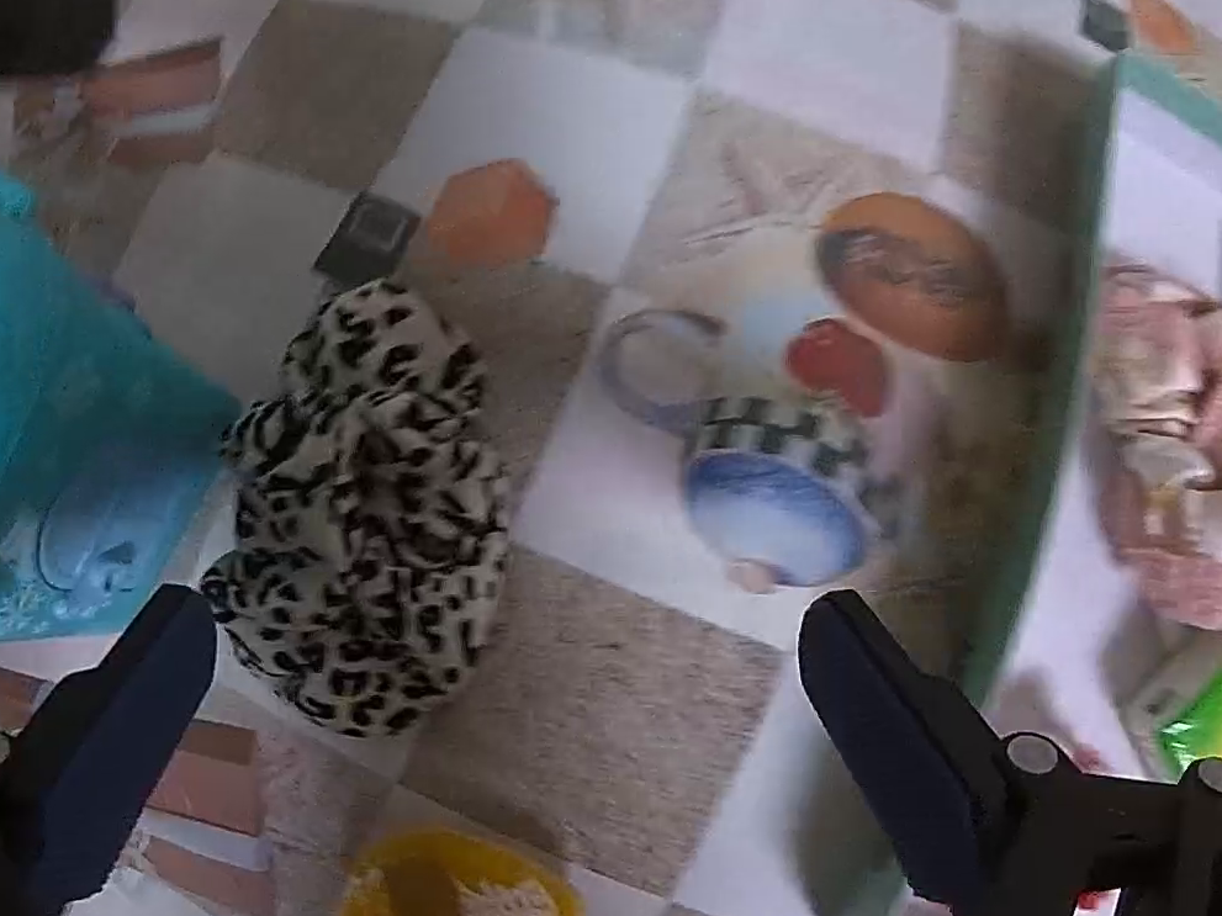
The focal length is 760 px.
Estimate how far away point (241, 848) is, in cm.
14.9
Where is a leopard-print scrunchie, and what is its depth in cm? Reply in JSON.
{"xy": [360, 583], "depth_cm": 13.5}
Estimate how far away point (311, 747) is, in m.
0.155
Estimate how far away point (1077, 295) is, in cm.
13.4
